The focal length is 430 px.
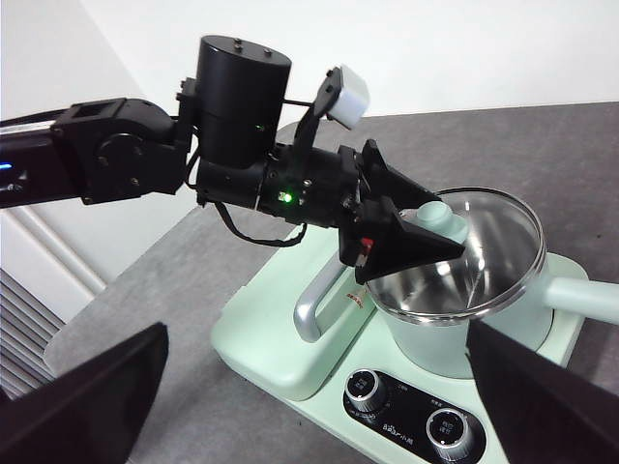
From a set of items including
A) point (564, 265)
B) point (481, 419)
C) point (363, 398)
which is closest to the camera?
point (481, 419)

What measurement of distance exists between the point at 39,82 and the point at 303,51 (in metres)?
0.735

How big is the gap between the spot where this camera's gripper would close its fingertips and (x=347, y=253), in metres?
0.208

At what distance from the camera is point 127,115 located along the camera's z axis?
0.290 meters

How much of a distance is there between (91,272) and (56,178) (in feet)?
3.661

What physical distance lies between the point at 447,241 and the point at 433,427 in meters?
0.150

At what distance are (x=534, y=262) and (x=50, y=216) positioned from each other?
124.4 cm

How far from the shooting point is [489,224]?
1.302 ft

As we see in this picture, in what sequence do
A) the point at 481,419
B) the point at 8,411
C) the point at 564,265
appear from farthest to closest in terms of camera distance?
1. the point at 564,265
2. the point at 481,419
3. the point at 8,411

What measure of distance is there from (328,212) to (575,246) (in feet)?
1.102

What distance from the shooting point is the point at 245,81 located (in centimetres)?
27.4

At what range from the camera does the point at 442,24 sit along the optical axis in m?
0.736

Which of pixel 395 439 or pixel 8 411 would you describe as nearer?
pixel 8 411

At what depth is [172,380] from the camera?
61.0 centimetres

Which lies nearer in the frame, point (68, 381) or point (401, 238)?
point (68, 381)

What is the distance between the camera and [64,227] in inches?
48.26

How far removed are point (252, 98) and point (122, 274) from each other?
2.417 ft

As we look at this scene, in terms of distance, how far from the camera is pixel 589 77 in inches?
25.95

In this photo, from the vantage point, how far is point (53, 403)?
0.080 metres

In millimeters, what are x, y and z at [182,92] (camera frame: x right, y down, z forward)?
(-91, -94, 296)

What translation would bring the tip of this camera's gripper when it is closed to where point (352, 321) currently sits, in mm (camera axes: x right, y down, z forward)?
(36, 66, 336)

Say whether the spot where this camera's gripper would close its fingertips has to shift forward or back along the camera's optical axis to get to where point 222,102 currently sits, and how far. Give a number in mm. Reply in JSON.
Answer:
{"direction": "forward", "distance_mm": 158}

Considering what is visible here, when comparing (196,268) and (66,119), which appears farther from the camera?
(196,268)

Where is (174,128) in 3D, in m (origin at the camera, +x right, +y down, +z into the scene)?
(-0.100, -0.072, 0.308)

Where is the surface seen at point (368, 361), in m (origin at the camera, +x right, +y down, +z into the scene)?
(0.052, 0.131, 0.438)

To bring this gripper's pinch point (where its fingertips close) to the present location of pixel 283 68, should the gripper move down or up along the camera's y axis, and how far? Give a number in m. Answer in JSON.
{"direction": "up", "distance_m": 0.134}

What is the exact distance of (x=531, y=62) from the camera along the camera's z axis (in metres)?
0.694
